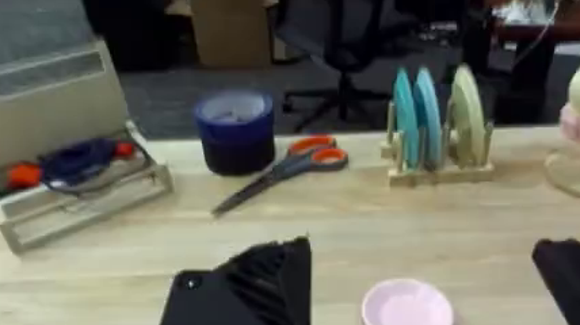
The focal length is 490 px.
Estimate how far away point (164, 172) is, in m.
0.58
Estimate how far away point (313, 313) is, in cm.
44.9
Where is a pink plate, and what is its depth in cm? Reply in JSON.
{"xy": [407, 314], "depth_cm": 44.0}
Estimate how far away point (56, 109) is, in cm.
58.4
